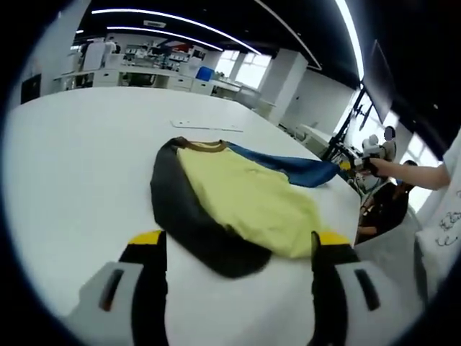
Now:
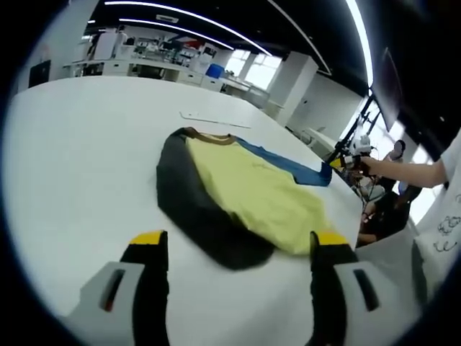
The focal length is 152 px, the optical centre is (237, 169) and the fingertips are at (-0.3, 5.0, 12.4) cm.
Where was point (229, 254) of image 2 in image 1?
[226, 263]
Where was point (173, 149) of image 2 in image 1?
[165, 162]
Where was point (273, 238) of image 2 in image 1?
[269, 244]
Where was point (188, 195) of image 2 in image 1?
[183, 210]
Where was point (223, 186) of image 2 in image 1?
[216, 197]
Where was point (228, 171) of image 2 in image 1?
[221, 179]
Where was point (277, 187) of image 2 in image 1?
[271, 191]
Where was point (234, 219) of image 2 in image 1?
[229, 231]
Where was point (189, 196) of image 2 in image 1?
[184, 211]
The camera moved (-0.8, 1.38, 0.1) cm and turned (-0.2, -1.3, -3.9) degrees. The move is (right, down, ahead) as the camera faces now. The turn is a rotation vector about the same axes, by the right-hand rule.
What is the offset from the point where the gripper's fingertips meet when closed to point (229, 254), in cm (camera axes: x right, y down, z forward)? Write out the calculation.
Match in image 1: (226, 263)
Lens distortion: too large to triangulate
Estimated depth ≈ 16.9 cm
Right of the camera ≈ -1.0 cm
Down from the camera ≈ 10.6 cm
From the fingertips = (right, down, depth) - fingertips = (-1.0, 10.6, 16.9) - (-0.3, 5.0, 12.4) = (-0.7, 5.6, 4.5) cm
Between the fingers? no
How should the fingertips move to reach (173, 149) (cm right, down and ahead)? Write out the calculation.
Match in image 1: (165, 162)
Lens distortion: small
Without the rotation = (165, 162) rotated by (0.2, 1.3, 3.9) degrees = (170, 157)
Disparity in y = 157 - 149 = 8 px, too small to triangulate
Estimated depth ≈ 25.6 cm
Right of the camera ≈ -11.6 cm
Down from the camera ≈ -3.6 cm
From the fingertips = (right, down, depth) - fingertips = (-11.6, -3.6, 25.6) - (-0.3, 5.0, 12.4) = (-11.3, -8.6, 13.2) cm
Between the fingers? no
